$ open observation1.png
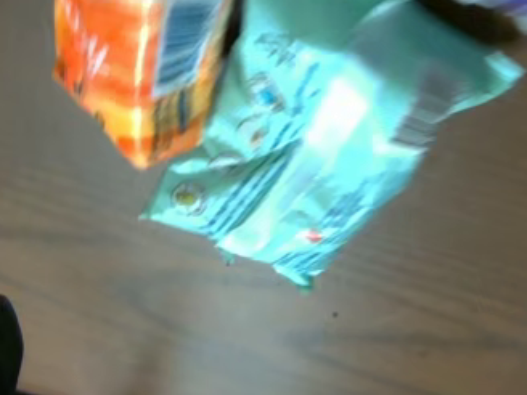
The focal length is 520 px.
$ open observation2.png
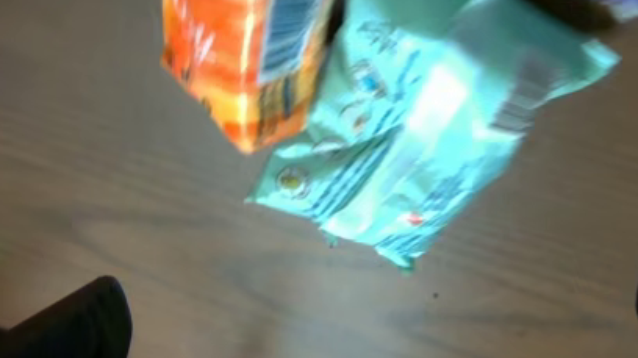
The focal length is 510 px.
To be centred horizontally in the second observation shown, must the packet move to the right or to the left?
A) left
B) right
A
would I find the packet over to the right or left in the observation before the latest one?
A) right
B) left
A
